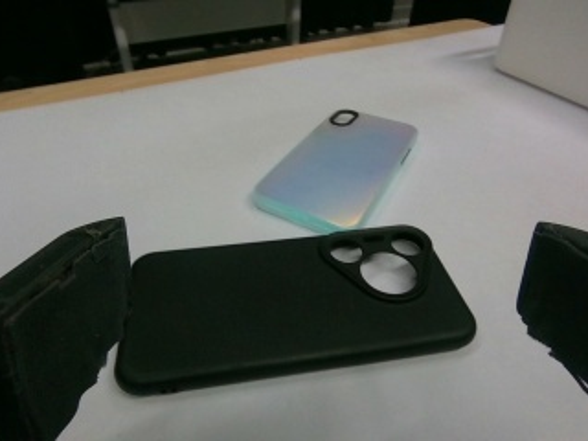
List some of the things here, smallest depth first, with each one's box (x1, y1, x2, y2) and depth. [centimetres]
1. black phone case: [116, 226, 476, 395], 18.8 cm
2. iridescent power bank: [254, 110, 417, 233], 27.2 cm

